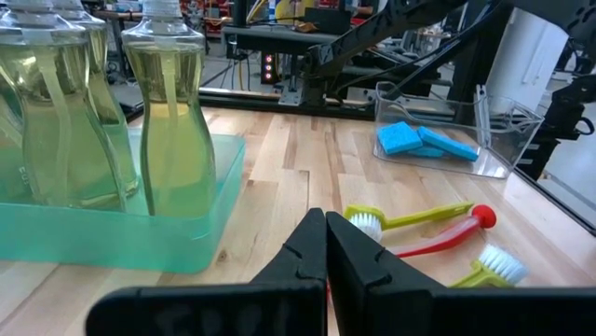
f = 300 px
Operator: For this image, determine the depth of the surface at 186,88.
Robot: about 262mm
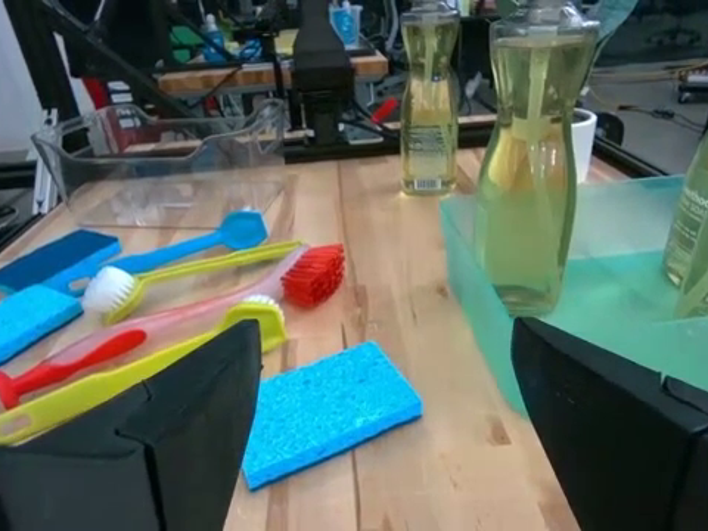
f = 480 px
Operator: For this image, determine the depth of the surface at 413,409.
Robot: about 276mm
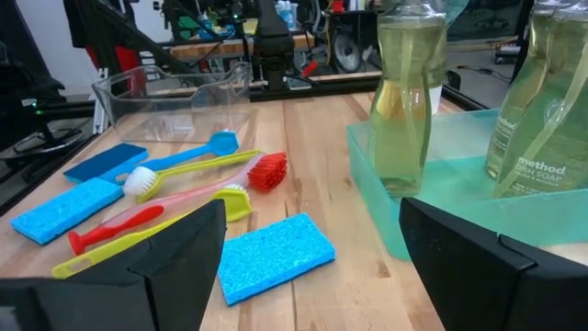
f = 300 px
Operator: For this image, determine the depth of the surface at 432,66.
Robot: about 273mm
